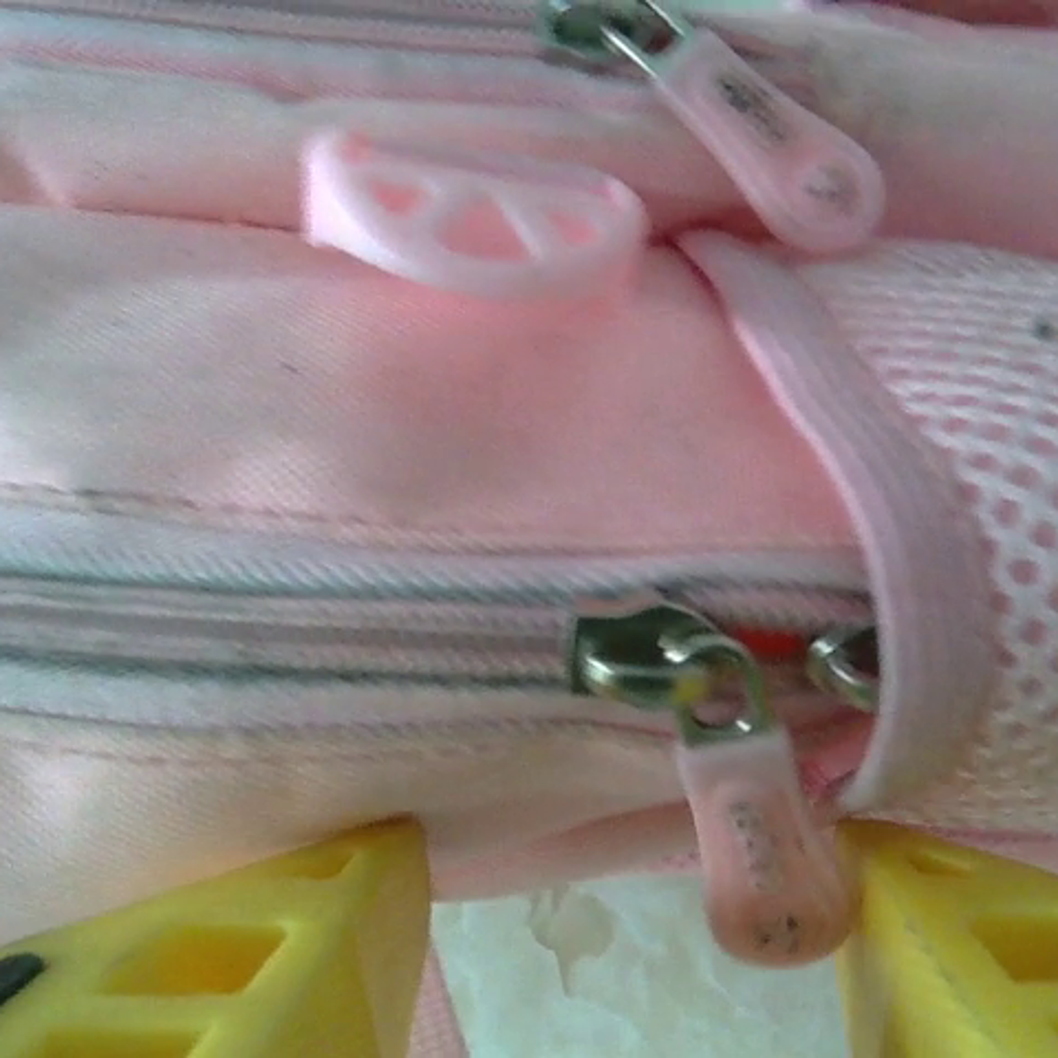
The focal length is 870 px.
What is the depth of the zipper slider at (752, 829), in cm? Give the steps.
Real size ~ 3.7 cm
Endpoints: (624, 603), (823, 954)
Size in pixels = sqrt((823 - 624)**2 + (954 - 603)**2) = 403 px
Distance from the camera = focal length * real size / size in pixels = 870 * 3.7 / 403 = 8.0 cm
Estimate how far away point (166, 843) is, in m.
0.078
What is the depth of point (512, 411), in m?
0.082
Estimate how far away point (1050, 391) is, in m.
0.080
